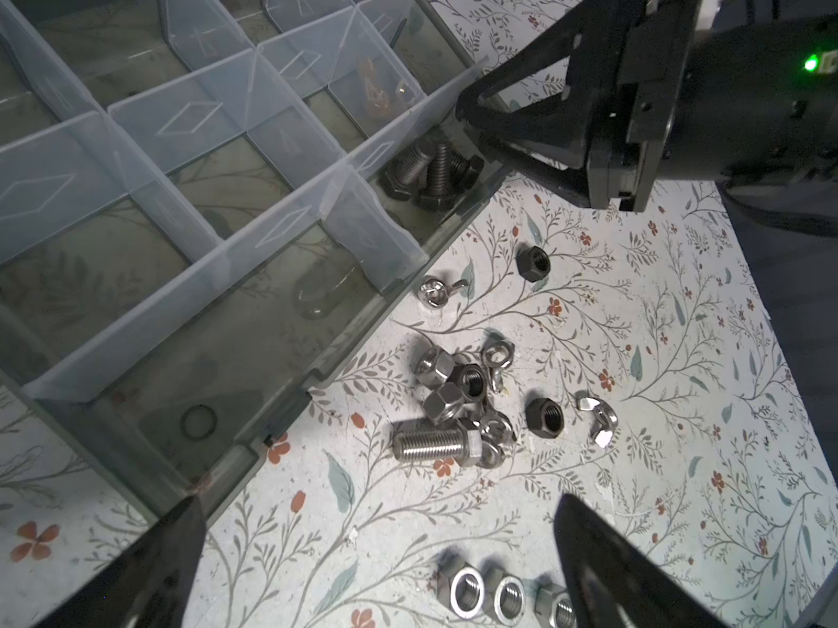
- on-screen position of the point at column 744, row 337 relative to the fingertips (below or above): above
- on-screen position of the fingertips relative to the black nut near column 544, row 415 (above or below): below
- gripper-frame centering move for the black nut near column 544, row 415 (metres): 0.11 right; 0.08 down
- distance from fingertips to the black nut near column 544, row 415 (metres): 0.19
